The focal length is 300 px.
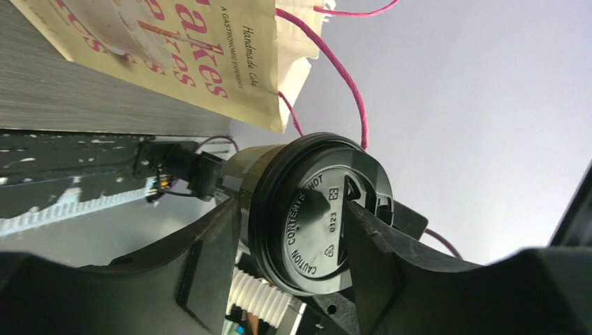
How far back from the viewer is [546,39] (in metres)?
0.73

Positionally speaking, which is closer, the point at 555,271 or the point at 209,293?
the point at 555,271

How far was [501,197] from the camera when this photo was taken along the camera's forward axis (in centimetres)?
78.4

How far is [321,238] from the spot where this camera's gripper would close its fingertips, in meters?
0.02

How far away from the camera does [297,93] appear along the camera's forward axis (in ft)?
1.15

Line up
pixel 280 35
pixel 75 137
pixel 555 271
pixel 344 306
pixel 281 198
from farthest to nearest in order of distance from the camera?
pixel 75 137 → pixel 280 35 → pixel 344 306 → pixel 281 198 → pixel 555 271

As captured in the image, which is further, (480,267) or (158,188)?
(158,188)

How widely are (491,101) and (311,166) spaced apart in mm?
814

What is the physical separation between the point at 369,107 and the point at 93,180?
0.66 metres

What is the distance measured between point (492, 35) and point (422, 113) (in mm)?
249

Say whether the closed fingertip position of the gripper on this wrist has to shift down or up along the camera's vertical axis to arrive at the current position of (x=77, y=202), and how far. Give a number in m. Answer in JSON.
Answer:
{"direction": "down", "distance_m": 0.030}

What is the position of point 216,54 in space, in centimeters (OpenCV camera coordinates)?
(-6.1, -8.8, 23.2)

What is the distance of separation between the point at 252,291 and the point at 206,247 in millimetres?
793

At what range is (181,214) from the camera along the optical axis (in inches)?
31.03

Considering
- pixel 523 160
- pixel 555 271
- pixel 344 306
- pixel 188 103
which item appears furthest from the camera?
pixel 523 160

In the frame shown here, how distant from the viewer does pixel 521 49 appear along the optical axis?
73.9 centimetres

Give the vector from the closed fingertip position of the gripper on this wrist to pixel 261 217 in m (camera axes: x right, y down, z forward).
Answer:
(-0.014, 0.005, -0.007)

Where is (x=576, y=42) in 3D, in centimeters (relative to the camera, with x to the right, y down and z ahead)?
(67.1, -30.4, 71.3)

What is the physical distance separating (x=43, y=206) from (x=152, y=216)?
0.897 feet

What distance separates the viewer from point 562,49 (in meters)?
0.72

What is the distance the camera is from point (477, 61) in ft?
2.50

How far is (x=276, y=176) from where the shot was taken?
0.14 m

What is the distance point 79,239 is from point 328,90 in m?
0.66

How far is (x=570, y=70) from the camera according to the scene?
2.370 ft

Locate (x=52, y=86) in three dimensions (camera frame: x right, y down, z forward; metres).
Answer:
(-0.281, -0.095, 0.344)

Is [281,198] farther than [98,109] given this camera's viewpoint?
No

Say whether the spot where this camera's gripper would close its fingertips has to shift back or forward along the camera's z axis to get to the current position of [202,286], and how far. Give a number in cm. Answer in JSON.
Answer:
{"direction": "back", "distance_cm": 5.9}
